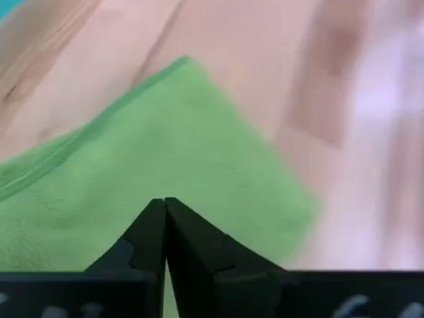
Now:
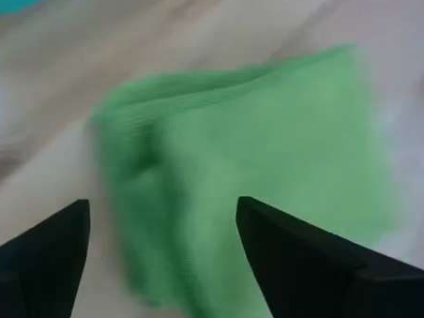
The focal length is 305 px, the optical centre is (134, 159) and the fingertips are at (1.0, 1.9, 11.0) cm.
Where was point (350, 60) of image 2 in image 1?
[196, 69]
